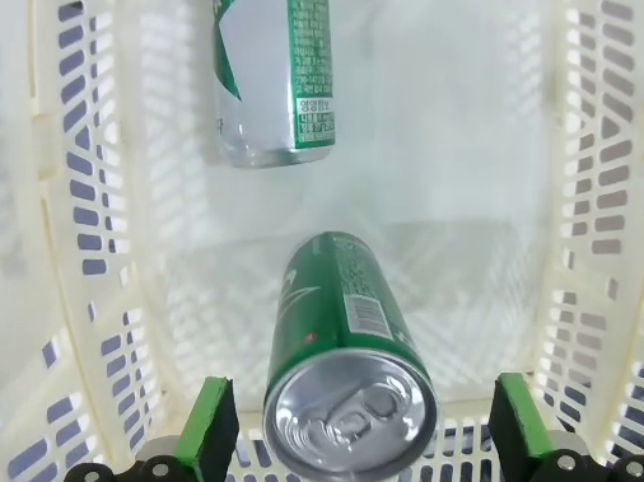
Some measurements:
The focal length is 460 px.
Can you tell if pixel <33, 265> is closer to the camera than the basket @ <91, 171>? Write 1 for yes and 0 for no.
1
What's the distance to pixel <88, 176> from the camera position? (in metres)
0.179 m
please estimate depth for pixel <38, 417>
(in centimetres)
12.9 cm
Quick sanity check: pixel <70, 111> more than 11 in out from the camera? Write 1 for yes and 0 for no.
0
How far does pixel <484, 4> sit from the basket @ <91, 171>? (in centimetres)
20.9 cm
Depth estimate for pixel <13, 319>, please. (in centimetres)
12.2 cm
